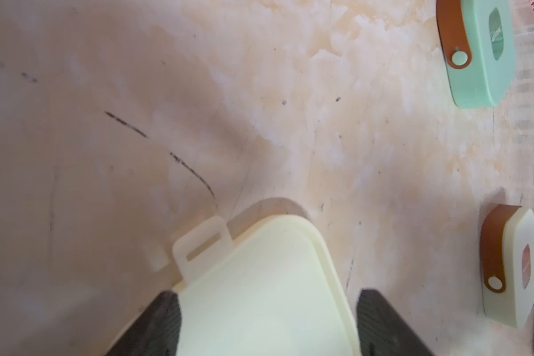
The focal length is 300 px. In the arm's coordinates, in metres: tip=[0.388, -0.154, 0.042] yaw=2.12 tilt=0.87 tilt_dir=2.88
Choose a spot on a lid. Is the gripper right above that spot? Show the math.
Lid: pixel (267, 348)
Spot straight below the gripper: (222, 281)
Error right in the picture: about 0.023 m
Error up in the picture: about -0.031 m
Picture right, in the arm's axes = (cos(yaw), sin(yaw)) = (cos(2.12), sin(2.12)) = (-0.522, 0.853)
Picture up, in the arm's axes = (-sin(yaw), cos(yaw)) = (-0.853, -0.522)
Move = error right * picture right + error up * picture up = 0.023 * (-0.522, 0.853) + (-0.031) * (-0.853, -0.522) = (0.014, 0.036) m
New position = tip + move = (0.388, -0.154) + (0.014, 0.036) = (0.402, -0.118) m
Length of the move = sqrt(0.014^2 + 0.036^2) = 0.039 m
Lined up (within 0.02 m)? 0.039 >= 0.02, so no
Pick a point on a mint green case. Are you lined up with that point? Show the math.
Mint green case: pixel (480, 83)
Spot straight below the gripper: (222, 281)
Error right in the picture: about 0.229 m
Error up in the picture: about 0.105 m
Picture right, in the arm's axes = (cos(yaw), sin(yaw)) = (cos(2.12), sin(2.12)) = (-0.522, 0.853)
Picture up, in the arm's axes = (-sin(yaw), cos(yaw)) = (-0.853, -0.522)
Move = error right * picture right + error up * picture up = 0.229 * (-0.522, 0.853) + 0.105 * (-0.853, -0.522) = (-0.209, 0.141) m
New position = tip + move = (0.388, -0.154) + (-0.209, 0.141) = (0.179, -0.013) m
Length of the move = sqrt((-0.209)^2 + 0.141^2) = 0.252 m
Lined up (within 0.02 m)? 0.252 >= 0.02, so no
